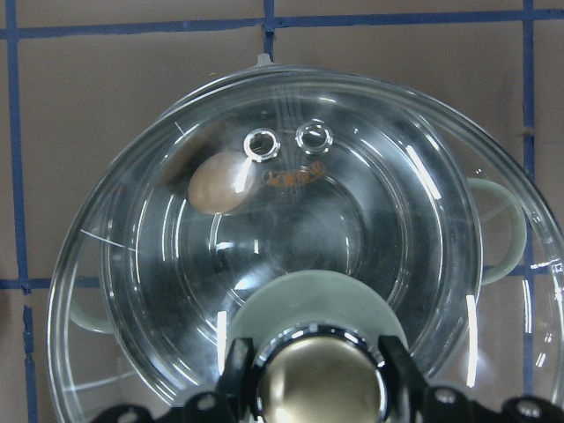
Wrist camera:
What's the depth of the spot at pixel (302, 305) in this frame (mm)? A rough figure will do. Format: JSON
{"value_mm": 151}
What's the depth of the spot at pixel (438, 307) in this frame (mm)? A rough figure will do. Format: JSON
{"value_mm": 253}
What's the depth of the spot at pixel (426, 209) in this frame (mm)? A rough figure will do. Format: JSON
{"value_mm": 245}
What's the depth of the spot at pixel (47, 285) in this frame (mm)? A rough figure will do. Format: JSON
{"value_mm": 394}
What's the depth of the spot at pixel (349, 344) in this frame (mm)? A rough figure will do. Format: JSON
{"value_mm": 130}
What's the depth of the spot at pixel (296, 13) in this frame (mm)? A rough figure will do. Format: JSON
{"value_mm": 381}
